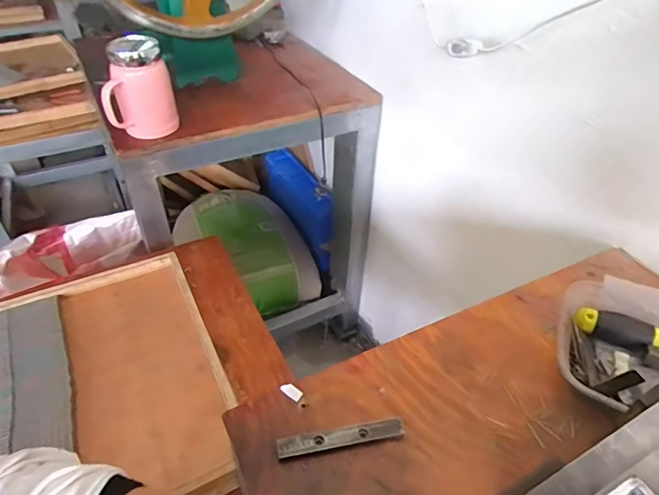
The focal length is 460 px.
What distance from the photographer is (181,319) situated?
0.685m

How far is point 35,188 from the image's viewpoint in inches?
66.38

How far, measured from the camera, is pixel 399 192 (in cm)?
102.5

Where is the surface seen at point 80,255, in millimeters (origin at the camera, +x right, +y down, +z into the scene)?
(-547, 18, 1002)

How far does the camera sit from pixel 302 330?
1.292m

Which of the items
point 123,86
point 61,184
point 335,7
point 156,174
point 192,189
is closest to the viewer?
point 123,86

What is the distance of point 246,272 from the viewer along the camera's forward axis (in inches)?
47.69

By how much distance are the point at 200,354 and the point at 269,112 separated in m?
0.438

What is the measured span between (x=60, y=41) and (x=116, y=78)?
1.022 metres

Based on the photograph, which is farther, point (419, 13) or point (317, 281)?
point (317, 281)

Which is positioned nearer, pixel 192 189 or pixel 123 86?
pixel 123 86

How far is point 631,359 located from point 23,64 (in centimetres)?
161.8

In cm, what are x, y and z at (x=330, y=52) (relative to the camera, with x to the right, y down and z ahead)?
(0.3, -45.1, 105.7)

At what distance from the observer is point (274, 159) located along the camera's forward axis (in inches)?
54.37

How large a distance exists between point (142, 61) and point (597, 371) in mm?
702

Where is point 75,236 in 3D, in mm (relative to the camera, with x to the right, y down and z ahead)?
(-542, -24, 977)

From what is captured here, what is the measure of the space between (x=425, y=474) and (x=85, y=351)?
50.3 centimetres

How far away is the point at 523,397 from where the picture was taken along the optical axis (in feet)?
1.313

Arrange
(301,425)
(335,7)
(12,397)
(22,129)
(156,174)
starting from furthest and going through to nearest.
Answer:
(22,129) → (335,7) → (156,174) → (12,397) → (301,425)

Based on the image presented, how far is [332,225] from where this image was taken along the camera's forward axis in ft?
3.890

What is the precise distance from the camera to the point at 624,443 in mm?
273

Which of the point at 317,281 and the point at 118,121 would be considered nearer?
the point at 118,121

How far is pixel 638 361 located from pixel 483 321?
0.138 metres
